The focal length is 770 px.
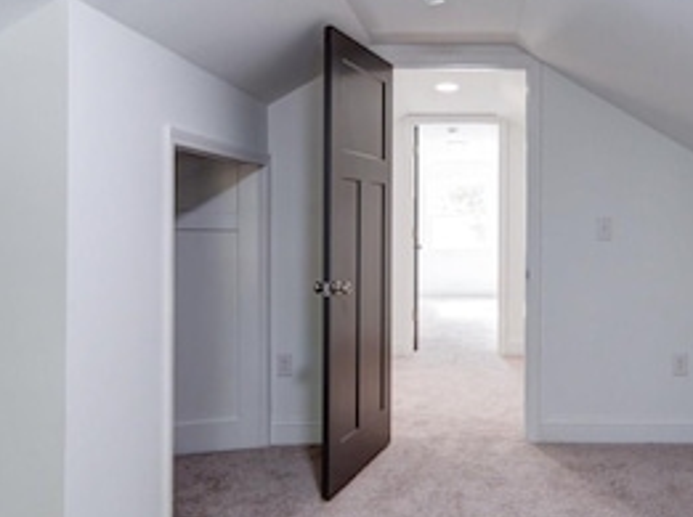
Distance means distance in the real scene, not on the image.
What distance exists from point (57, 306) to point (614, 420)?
2.96m

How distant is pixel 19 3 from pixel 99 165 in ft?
1.51

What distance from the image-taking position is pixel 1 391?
2085 millimetres

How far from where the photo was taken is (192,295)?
412 cm

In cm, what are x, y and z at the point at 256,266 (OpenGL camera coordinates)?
(-43, -3, -412)

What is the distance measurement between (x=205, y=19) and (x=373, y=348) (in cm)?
185

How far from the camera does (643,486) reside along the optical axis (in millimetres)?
3304

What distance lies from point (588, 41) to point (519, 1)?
335 millimetres

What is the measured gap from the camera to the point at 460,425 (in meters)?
4.41

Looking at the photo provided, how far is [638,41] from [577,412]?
6.90ft

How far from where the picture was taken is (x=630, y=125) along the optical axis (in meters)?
3.85

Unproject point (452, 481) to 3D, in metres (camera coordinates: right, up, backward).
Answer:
(0.51, -1.00, -3.51)

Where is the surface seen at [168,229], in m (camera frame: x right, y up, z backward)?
(-0.57, 0.11, -2.71)

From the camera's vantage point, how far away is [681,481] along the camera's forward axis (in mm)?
3347

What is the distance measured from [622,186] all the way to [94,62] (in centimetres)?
275

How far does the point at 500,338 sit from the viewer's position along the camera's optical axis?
6416 mm

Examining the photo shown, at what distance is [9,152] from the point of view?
2044 mm

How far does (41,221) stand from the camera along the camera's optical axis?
205 centimetres
